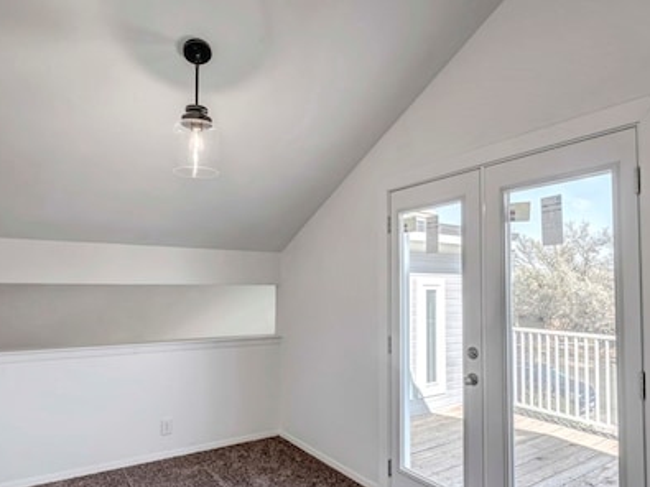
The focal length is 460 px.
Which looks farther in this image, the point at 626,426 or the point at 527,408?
the point at 527,408

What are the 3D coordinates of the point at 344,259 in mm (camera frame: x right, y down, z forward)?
(154, 126, 3461)

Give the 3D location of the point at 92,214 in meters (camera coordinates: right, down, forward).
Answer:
(-1.57, -0.18, 3.25)

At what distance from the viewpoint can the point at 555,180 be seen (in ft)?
6.95

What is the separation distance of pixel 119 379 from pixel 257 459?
1244 millimetres

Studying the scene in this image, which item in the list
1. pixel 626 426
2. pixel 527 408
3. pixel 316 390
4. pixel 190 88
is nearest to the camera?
pixel 626 426

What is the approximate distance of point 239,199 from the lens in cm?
348

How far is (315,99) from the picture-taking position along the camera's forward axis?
9.05ft

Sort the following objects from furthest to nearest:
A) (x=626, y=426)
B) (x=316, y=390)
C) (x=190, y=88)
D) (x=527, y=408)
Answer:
(x=316, y=390)
(x=190, y=88)
(x=527, y=408)
(x=626, y=426)

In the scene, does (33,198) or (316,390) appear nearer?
(33,198)

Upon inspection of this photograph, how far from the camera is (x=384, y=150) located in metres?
3.16

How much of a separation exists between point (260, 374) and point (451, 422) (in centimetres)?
211

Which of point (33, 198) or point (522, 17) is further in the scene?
point (33, 198)

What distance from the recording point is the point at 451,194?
103 inches

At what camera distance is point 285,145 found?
3060 mm

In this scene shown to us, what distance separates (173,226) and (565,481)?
3.01m

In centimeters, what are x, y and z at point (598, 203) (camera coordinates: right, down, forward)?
(118, -17, 196)

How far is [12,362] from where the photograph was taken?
323cm

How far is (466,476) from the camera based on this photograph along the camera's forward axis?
2.39m

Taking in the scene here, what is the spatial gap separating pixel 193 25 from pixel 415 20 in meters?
1.09

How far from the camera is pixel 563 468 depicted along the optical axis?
201cm

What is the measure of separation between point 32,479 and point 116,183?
6.97 feet

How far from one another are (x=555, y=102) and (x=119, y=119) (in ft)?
7.31
